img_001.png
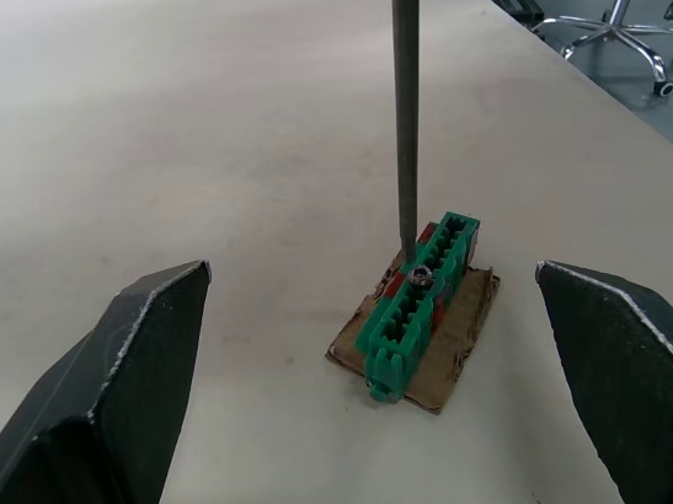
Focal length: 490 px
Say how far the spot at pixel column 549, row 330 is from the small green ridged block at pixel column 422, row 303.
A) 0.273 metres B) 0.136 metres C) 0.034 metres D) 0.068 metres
C
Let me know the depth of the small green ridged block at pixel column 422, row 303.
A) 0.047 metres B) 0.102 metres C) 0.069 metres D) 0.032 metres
B
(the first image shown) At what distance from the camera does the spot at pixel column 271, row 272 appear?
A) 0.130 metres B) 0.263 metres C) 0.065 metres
A
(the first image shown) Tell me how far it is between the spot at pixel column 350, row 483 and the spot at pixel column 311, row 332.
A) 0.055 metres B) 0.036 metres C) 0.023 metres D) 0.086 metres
B
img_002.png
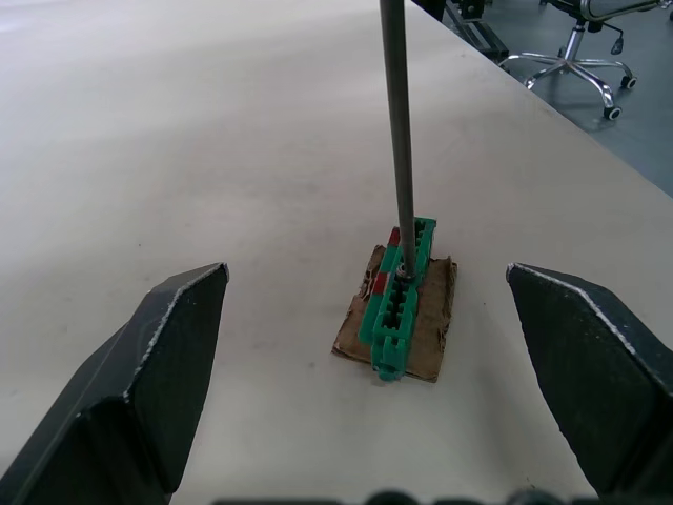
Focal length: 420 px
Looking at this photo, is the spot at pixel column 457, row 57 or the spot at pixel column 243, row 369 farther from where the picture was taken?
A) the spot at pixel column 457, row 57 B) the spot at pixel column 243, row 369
A
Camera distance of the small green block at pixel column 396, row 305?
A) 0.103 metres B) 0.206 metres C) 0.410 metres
A
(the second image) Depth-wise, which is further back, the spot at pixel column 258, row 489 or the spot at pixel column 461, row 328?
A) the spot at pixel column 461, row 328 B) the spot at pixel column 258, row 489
A
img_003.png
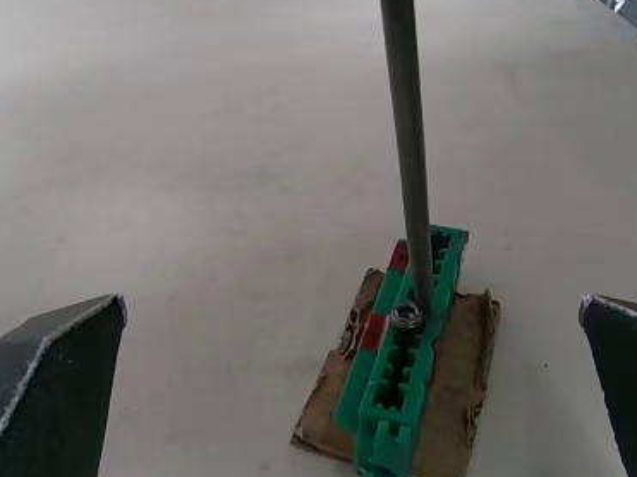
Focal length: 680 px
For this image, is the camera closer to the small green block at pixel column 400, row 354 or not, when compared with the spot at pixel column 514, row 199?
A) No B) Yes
B
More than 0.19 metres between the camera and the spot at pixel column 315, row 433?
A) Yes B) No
B
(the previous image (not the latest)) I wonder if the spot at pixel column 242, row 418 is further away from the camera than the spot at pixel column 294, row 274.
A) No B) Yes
A
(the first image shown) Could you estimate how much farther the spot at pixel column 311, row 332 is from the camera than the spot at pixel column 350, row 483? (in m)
0.025 metres
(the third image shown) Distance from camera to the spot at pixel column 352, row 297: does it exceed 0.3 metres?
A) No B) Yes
A
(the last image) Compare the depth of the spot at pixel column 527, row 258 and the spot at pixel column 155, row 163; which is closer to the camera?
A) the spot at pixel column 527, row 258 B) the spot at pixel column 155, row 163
A
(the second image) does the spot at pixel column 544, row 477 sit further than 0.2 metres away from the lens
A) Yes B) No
B
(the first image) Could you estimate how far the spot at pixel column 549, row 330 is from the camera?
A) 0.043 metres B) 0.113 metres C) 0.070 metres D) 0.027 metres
B
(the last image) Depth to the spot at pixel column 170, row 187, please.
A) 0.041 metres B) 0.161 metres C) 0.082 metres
B
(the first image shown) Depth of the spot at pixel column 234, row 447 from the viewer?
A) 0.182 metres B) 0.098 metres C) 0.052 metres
B
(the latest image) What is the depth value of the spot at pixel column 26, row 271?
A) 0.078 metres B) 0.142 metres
B
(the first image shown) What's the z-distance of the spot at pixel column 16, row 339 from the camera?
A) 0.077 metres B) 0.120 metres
B
